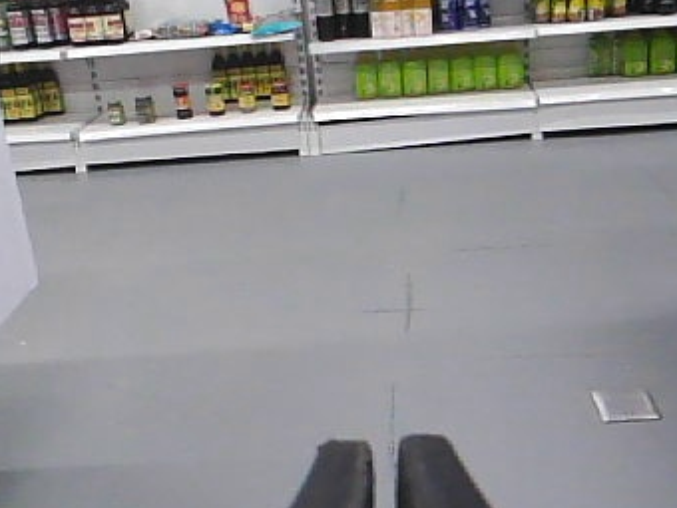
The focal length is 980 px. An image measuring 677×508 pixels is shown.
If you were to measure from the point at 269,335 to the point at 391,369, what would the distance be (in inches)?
14.56

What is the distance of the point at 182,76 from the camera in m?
4.214

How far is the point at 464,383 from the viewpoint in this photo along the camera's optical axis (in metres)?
2.114

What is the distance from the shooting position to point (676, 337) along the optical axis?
7.259 ft

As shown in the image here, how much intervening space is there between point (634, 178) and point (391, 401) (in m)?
1.658

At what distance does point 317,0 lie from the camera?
156.18 inches

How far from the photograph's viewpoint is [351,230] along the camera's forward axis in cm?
311.3

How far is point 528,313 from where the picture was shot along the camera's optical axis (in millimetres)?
2403

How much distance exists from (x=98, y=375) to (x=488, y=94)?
2.260 m

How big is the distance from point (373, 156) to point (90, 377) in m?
1.853

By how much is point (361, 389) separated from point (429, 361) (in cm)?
18.6

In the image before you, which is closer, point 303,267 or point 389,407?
point 389,407

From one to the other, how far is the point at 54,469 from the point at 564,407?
1014mm

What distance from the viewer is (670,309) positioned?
2348 mm

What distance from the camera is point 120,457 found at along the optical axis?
6.427 feet

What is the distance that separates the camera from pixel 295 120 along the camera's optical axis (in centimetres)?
394.1

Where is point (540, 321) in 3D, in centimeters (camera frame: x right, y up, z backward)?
(48.7, -16.4, -236.1)

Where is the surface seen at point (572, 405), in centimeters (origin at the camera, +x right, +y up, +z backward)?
(47.4, -30.8, -198.2)

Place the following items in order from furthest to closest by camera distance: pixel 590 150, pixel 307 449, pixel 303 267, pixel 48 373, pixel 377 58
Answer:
1. pixel 377 58
2. pixel 590 150
3. pixel 303 267
4. pixel 48 373
5. pixel 307 449

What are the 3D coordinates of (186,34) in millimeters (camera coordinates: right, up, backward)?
(-609, 877, -3992)

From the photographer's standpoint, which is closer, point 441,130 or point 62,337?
point 62,337

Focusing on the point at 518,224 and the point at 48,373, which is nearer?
the point at 48,373

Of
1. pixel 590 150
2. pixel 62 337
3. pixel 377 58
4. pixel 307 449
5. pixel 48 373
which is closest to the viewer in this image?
pixel 307 449
